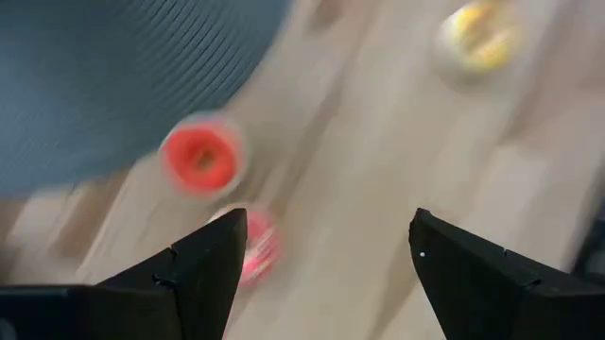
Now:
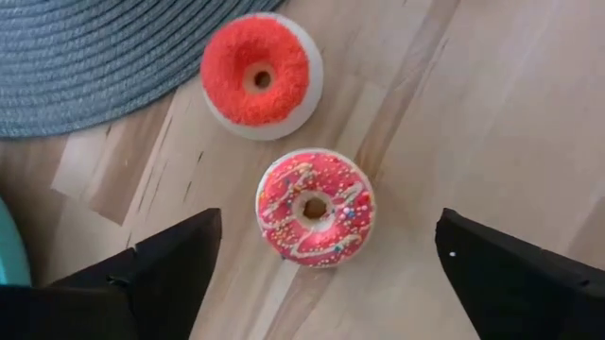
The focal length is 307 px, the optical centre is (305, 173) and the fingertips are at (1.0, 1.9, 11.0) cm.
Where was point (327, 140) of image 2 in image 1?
[248, 198]
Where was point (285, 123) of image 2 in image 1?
[223, 190]
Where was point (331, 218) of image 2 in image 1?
[252, 252]
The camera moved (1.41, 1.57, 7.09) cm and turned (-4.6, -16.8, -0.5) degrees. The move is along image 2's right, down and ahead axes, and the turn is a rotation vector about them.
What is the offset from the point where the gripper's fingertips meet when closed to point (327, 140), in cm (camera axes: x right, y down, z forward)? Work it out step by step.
Match in image 1: (248, 198)
Lens distortion: small
Corrected for the turn = (248, 198) rotated by (4.6, 16.8, 0.5) degrees = (339, 173)
Disparity in y = 173 - 140 = 33 px
Pixels from centre = 173 - 173 = 0 px
Depth = (focal length · move down - pixels from centre · move ahead) / disparity = (307 · 1.57 - 0 · 7.09) / 33 = (481.99 - 0) / 33 = 481.99 / 33 = 14.6 cm
Right of the camera = (x - centre x) · depth / focal length = (327 - 305) · 14.6 / 307 = 1.0 cm
Down from the camera = (y - centre y) · depth / focal length = (140 - 173) · 14.6 / 307 = -1.6 cm
Offset = (right, down, depth) - fingertips = (1.0, -1.6, 14.6) - (1.0, 1.9, 11.0) = (0.0, -3.5, 3.6) cm
Is that point where the fingertips would close? no
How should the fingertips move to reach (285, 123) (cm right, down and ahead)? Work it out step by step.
Match in image 1: (223, 190)
Lens distortion: small
Corrected for the turn = (223, 190) rotated by (4.6, 16.8, 0.5) degrees = (315, 165)
Disparity in y = 165 - 123 = 42 px
Pixels from centre = 165 - 173 = -8 px
Depth = (focal length · move down - pixels from centre · move ahead) / disparity = (307 · 1.57 - (-8) · 7.09) / 42 = (481.99 - (-56.72)) / 42 = 538.71 / 42 = 12.8 cm
Right of the camera = (x - centre x) · depth / focal length = (285 - 305) · 12.8 / 307 = -0.8 cm
Down from the camera = (y - centre y) · depth / focal length = (123 - 173) · 12.8 / 307 = -2.1 cm
Offset = (right, down, depth) - fingertips = (-0.8, -2.1, 12.8) - (1.0, 1.9, 11.0) = (-1.8, -4.0, 1.8) cm
Is that point where the fingertips would close? no
